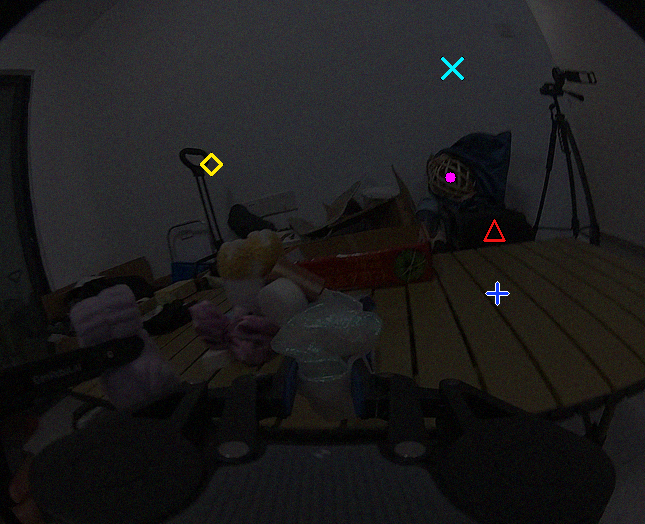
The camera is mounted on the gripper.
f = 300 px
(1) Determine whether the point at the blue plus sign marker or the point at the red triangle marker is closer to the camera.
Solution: Going with the point at the blue plus sign marker.
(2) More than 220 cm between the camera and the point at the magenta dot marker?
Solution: no
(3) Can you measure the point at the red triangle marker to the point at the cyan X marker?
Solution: roughly 80.9 cm
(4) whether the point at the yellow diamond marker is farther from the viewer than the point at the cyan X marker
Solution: yes
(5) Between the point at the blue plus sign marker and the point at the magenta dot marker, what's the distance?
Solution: The distance is about 75.5 cm.
